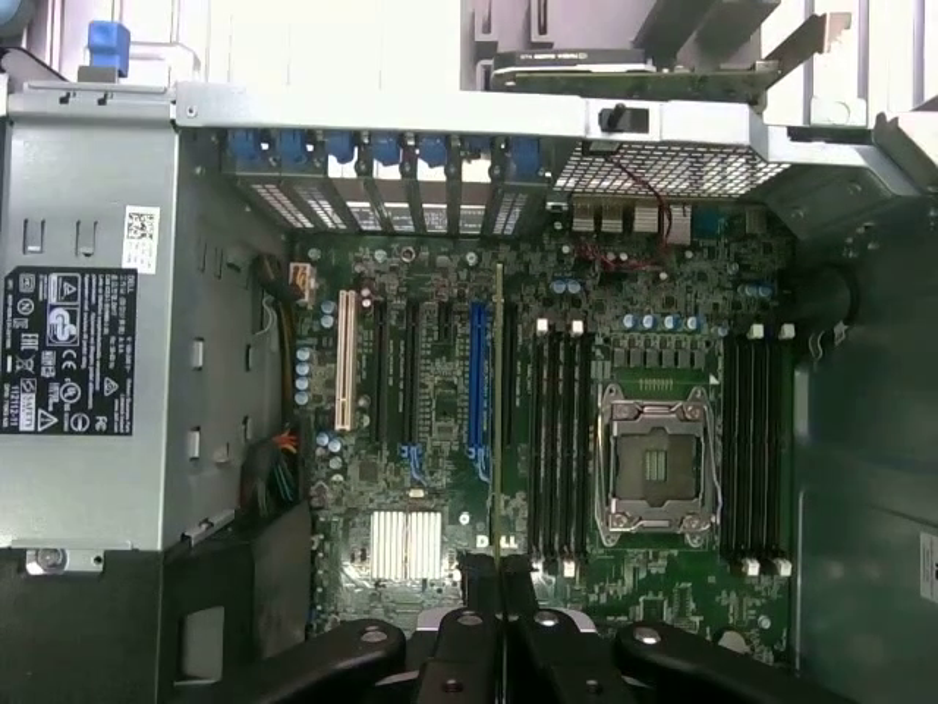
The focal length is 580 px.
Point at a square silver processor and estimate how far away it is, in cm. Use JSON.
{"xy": [660, 462], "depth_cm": 36.8}
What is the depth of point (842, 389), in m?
0.332
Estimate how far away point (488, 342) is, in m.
0.370
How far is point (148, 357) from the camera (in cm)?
22.1
